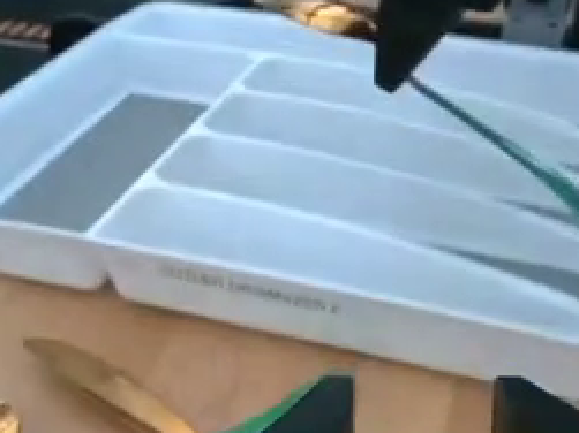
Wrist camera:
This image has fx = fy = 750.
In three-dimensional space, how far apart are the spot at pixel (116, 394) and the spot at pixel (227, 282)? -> The distance is about 72 millimeters.
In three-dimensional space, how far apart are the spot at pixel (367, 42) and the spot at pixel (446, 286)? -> The distance is about 262 millimeters.
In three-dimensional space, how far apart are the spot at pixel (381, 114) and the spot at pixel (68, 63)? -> The distance is about 214 millimeters.
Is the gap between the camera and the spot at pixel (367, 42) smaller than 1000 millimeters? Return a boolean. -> True
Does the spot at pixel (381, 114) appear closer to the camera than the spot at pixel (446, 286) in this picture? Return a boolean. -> False
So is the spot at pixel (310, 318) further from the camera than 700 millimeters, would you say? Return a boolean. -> False
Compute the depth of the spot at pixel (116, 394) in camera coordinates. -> The depth is 340 millimeters.
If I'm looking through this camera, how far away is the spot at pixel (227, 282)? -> Its depth is about 359 millimeters.
